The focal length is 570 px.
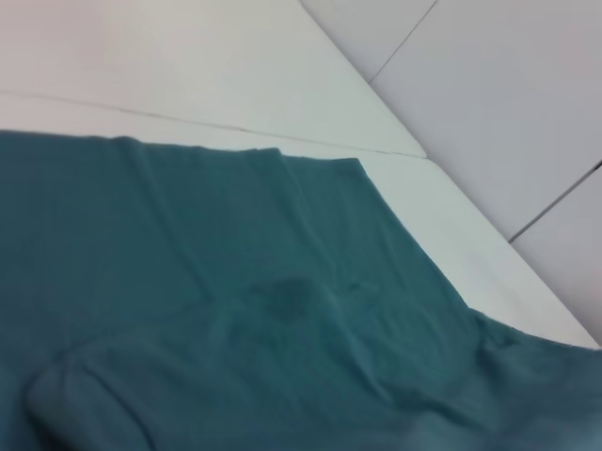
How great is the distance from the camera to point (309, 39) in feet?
3.40

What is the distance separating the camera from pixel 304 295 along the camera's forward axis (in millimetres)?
477

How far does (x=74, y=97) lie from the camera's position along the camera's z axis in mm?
478

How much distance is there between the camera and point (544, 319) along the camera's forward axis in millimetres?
774

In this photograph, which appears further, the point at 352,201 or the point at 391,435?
the point at 352,201

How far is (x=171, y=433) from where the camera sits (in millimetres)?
315

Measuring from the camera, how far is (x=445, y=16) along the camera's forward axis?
0.98 metres

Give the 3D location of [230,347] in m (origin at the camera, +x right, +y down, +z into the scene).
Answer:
(-0.043, 0.080, 0.386)

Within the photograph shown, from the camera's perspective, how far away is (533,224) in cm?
90.5

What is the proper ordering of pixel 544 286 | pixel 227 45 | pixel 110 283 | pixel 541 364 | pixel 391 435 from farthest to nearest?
1. pixel 544 286
2. pixel 227 45
3. pixel 541 364
4. pixel 391 435
5. pixel 110 283

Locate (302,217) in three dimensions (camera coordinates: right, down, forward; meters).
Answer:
(0.007, -0.012, 0.566)

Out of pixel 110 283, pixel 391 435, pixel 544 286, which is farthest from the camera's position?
pixel 544 286

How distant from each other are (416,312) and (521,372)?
121mm

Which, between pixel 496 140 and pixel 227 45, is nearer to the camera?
pixel 227 45

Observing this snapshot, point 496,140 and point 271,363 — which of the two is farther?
point 496,140

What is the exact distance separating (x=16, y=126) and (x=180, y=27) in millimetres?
351

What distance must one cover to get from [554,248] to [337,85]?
43.0 centimetres

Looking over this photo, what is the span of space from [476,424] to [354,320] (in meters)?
0.13

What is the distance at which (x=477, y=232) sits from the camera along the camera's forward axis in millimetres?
860

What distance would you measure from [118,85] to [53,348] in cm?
30.0

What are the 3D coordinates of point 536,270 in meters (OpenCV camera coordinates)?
(0.378, 0.064, 0.906)

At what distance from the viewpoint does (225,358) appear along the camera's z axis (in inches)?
14.78

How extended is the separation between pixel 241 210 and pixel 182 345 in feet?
0.57
